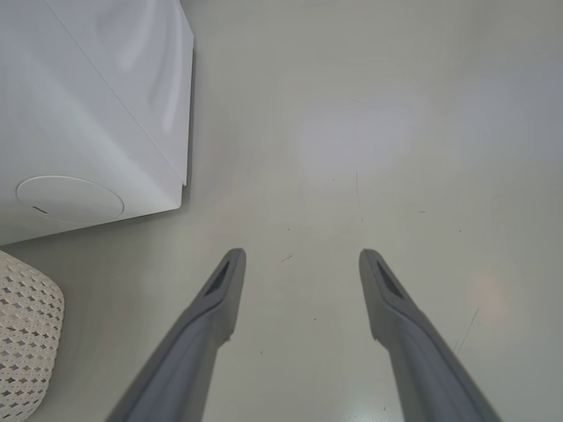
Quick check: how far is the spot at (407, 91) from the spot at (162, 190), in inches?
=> 14.7
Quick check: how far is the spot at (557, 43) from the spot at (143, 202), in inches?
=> 25.6
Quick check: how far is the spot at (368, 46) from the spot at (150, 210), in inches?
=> 17.3
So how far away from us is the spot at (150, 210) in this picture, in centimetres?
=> 37.6
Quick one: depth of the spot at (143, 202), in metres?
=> 0.359
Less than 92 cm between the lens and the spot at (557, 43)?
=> yes
